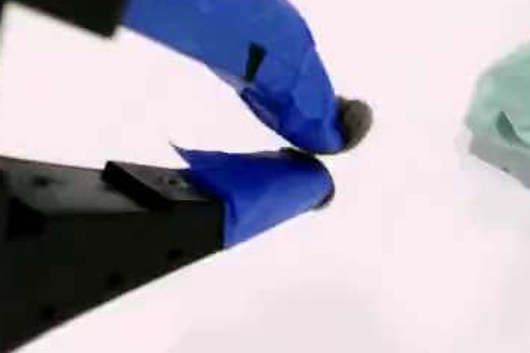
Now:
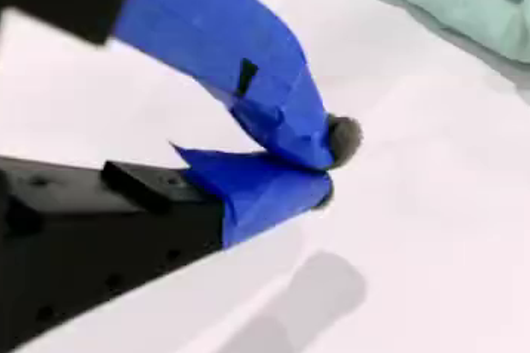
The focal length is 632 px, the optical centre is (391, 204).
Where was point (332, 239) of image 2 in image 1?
out of view
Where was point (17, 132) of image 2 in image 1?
[239, 272]
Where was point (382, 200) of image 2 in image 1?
out of view
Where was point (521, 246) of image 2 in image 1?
out of view
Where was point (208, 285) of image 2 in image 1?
out of view
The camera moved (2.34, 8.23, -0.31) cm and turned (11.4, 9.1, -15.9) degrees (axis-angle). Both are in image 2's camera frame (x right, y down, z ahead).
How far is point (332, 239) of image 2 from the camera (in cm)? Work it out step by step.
In image 1: out of view, so can't triangulate
Estimated depth ≈ 15.6 cm
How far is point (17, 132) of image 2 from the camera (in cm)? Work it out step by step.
In image 1: (239, 272)
Lens distortion: too large to triangulate
Estimated depth ≈ 23.3 cm
